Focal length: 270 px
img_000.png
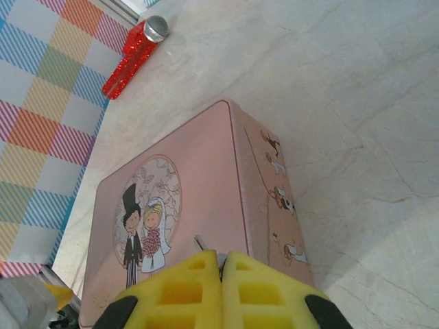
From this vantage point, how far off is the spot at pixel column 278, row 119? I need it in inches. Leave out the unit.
12.0
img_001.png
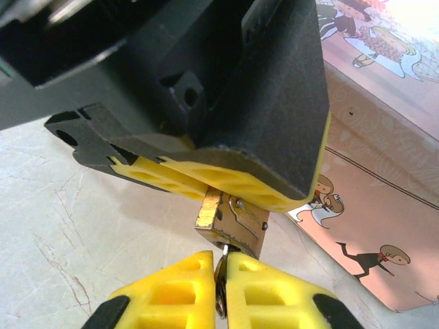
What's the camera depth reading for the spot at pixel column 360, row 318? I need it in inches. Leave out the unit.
5.7
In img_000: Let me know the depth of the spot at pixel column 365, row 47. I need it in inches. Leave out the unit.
10.2
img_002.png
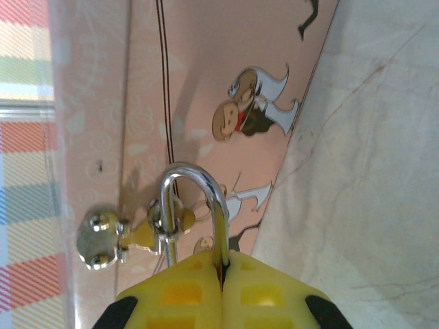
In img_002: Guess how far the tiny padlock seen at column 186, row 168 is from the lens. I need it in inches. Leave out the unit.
3.1
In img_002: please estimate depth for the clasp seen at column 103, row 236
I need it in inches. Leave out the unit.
3.4
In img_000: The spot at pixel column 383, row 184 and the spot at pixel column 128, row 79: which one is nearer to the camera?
spot at pixel column 383, row 184
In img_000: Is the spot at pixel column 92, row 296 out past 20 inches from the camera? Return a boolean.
False
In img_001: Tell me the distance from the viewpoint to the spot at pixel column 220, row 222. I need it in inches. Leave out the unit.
3.1
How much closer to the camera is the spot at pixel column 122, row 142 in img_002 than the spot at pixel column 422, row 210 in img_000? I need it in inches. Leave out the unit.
4.5
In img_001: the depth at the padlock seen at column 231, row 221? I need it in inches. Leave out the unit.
3.2
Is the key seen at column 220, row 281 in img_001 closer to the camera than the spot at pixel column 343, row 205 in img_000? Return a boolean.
True
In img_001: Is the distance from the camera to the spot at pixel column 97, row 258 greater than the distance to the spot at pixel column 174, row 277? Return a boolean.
True
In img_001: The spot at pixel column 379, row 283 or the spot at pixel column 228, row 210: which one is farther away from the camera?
spot at pixel column 379, row 283
